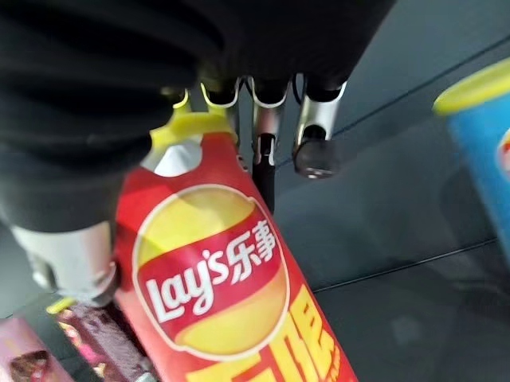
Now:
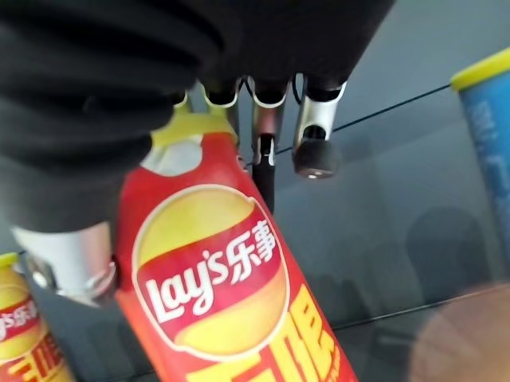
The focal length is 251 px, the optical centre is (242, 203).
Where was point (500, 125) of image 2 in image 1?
[466, 141]
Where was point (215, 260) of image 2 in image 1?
moved
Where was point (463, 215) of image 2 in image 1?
hidden
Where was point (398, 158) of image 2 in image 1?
[424, 132]
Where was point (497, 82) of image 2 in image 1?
[459, 114]
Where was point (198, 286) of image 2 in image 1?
moved
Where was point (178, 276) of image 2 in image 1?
moved
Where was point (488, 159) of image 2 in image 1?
[465, 160]
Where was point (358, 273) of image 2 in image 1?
[394, 233]
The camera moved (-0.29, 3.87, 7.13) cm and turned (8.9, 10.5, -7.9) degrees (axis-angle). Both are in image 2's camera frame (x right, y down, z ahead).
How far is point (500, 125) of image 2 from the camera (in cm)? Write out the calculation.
Same point in image 1: (466, 141)
Lens distortion: small
With the camera's turn undone = (466, 141) rotated by (-8.9, -10.5, 7.9) degrees = (395, 210)
Disparity in x = 395 - 500 = -105 px
Pixels from centre = 395 - 242 = 153 px
Depth = (focal length × move right - pixels from centre × move ahead) / disparity = (251 × (-0.29) - 153 × 7.13) / (-105) = (-72.79 - 1090.89) / (-105) = -1163.68 / (-105) = 11.1 cm
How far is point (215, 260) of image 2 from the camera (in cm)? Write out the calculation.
Same point in image 1: it moved, so can't triangulate
Depth by eye ≈ 8.2 cm
